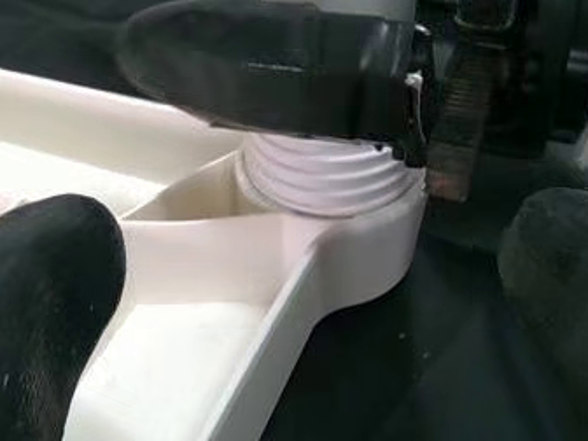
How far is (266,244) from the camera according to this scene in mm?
161

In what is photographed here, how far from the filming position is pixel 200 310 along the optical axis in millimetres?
169

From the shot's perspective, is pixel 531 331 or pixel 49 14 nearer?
pixel 531 331

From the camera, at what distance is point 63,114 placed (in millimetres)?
208

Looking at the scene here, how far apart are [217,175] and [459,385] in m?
0.074

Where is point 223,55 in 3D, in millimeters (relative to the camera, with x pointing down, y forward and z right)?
(-33, 139, -14)

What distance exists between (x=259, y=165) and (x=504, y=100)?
0.054 meters

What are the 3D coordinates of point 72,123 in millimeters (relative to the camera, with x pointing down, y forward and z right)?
(-29, 208, -66)

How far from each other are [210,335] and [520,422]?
70 mm

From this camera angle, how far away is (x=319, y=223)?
0.519 feet

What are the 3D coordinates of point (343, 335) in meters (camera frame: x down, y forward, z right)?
(0.028, 0.176, 0.012)

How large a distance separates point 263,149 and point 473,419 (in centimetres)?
7.5

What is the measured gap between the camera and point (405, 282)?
0.186 metres

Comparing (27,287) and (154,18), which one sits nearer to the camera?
(27,287)

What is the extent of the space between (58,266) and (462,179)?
0.083 m

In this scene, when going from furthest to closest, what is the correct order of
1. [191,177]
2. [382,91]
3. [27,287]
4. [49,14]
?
[49,14]
[191,177]
[382,91]
[27,287]

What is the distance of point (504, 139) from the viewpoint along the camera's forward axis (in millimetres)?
158

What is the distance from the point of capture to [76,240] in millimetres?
84

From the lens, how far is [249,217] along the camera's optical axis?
0.158m

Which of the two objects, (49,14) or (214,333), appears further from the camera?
(49,14)

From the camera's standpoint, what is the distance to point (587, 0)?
0.134 m

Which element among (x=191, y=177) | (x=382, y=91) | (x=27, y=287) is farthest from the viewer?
(x=191, y=177)
